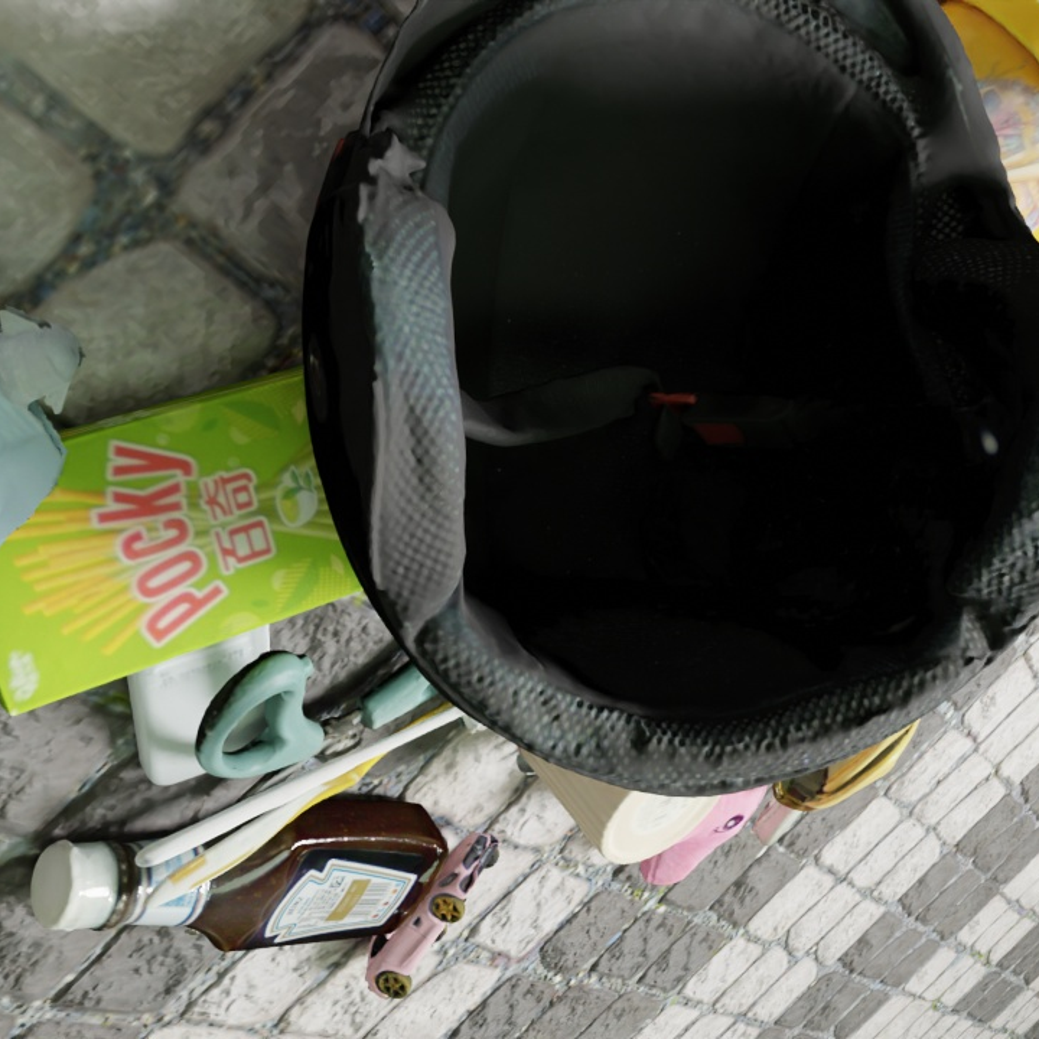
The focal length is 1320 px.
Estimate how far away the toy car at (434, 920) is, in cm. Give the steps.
Edges: (483, 833), (374, 993)
True size ≈ 10.6 cm
Apparent size = √((483 - 374)² + (993 - 833)²) = 194 px
Depth = focal length · true size / apparent size = 1320 · 10.6 / 194 = 72.1 cm
